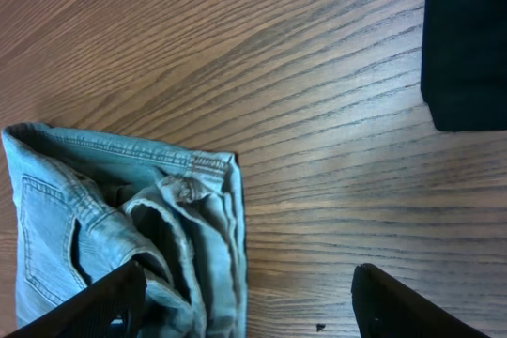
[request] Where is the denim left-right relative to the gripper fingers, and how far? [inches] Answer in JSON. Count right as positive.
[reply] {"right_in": -4.7}
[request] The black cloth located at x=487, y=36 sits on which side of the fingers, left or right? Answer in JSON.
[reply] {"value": "right"}
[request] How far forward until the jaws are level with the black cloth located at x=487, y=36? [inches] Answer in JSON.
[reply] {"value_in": 3.6}
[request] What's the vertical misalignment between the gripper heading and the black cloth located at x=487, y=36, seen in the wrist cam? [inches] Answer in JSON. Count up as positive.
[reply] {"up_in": 2.7}
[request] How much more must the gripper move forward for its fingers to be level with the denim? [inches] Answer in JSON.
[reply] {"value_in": 6.4}
